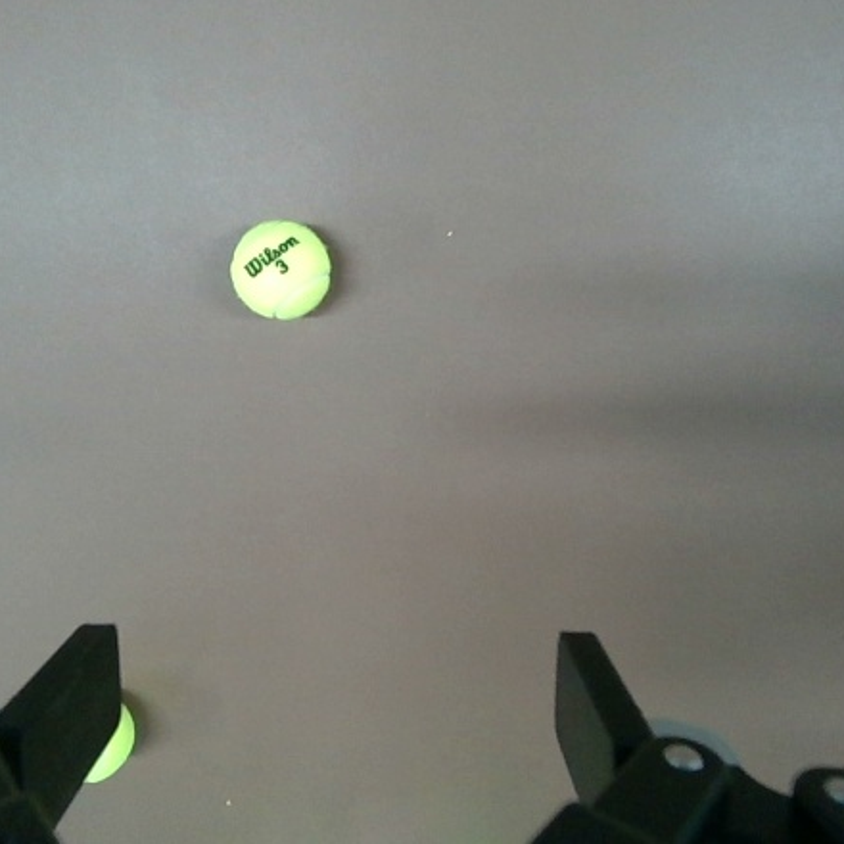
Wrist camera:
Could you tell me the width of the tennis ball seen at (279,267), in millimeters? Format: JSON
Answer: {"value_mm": 68}
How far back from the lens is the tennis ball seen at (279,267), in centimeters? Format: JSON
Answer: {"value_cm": 49.8}
